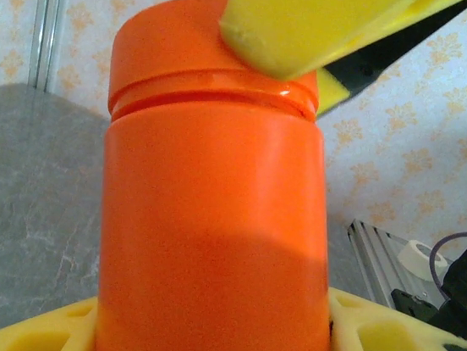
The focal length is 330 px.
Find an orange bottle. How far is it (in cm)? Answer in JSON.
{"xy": [211, 233], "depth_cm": 5.7}
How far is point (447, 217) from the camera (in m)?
0.66
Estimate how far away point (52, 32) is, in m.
0.65
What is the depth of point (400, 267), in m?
0.57
